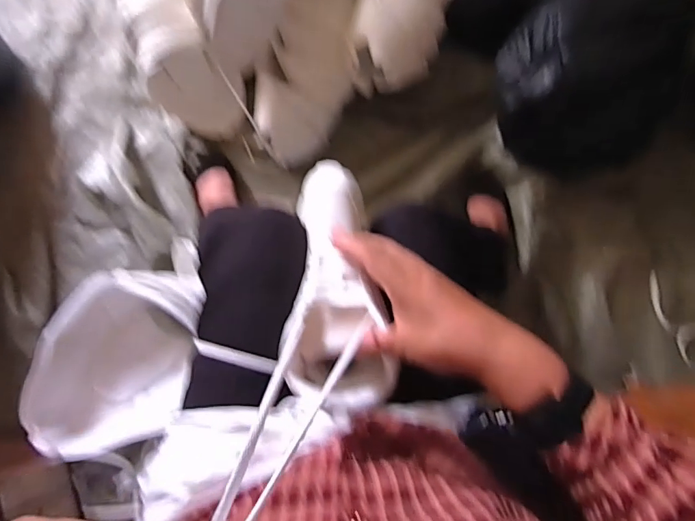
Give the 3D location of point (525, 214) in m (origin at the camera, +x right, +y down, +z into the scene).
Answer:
(0.347, -0.090, 0.921)

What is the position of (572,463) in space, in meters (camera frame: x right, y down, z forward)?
(0.156, 0.141, 0.327)

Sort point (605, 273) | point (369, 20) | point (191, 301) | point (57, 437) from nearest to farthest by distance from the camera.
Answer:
point (57, 437), point (191, 301), point (369, 20), point (605, 273)

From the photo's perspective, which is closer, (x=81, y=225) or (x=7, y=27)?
(x=81, y=225)

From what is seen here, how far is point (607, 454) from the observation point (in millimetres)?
318

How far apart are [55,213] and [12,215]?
0.074 metres

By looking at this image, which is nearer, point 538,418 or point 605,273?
point 538,418

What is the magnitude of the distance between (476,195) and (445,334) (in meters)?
0.625

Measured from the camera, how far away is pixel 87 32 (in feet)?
3.463

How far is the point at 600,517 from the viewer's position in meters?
0.330

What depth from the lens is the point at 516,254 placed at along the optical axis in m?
0.904

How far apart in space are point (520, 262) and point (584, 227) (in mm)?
205

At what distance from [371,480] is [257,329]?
185 millimetres

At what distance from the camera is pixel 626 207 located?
37.48 inches

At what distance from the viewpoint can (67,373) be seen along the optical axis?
526 mm

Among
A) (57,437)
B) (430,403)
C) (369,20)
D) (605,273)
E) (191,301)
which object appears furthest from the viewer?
(605,273)

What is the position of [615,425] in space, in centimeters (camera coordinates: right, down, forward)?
(18.7, 11.5, 32.8)

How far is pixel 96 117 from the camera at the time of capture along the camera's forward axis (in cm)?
101.1

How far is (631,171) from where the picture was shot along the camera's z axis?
95.0cm

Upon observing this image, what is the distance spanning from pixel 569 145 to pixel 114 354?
3.086ft

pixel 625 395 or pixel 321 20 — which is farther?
pixel 321 20

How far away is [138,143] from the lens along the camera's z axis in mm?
984

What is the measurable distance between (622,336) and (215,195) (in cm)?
84.0
